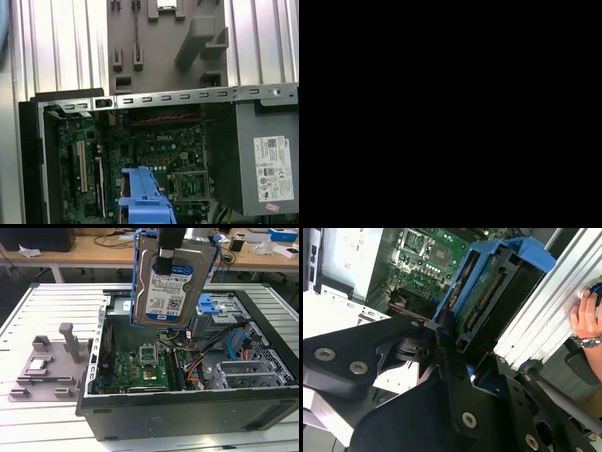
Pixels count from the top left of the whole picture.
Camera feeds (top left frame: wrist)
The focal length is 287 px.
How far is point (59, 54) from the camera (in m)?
0.52
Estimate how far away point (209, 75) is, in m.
0.47
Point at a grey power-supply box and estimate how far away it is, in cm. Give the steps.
Pixel: (264, 162)
Endpoints: (256, 104), (260, 214)
Span in the image = √((260 − 256)² + (214 − 104)²) = 110 px
True span ≈ 13.2 cm
Distance = focal length × true span / span in the image = 287 × 13.2 / 110 = 34.4 cm
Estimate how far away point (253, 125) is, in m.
0.34
